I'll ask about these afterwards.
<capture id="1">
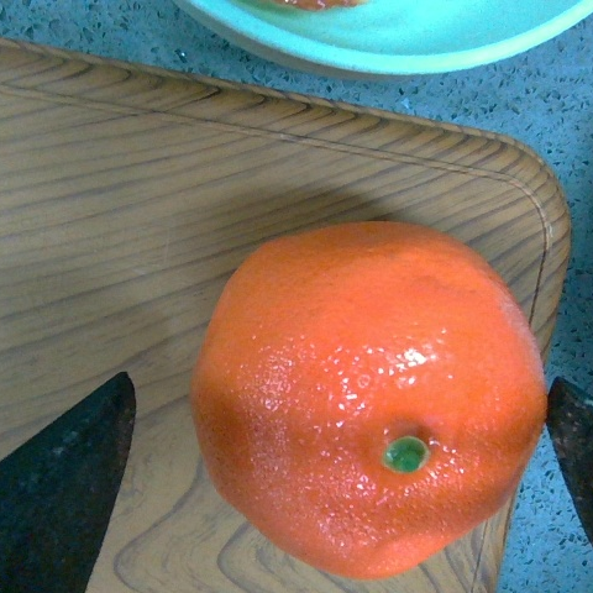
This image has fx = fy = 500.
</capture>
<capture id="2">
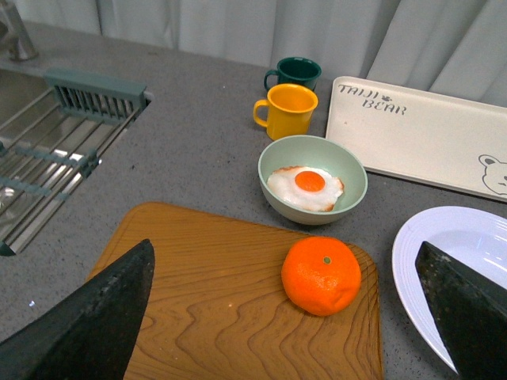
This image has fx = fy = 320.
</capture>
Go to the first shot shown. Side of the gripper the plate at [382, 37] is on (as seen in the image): right
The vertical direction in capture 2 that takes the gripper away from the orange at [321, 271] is up.
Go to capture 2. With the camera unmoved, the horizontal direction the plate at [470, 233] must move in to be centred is left.
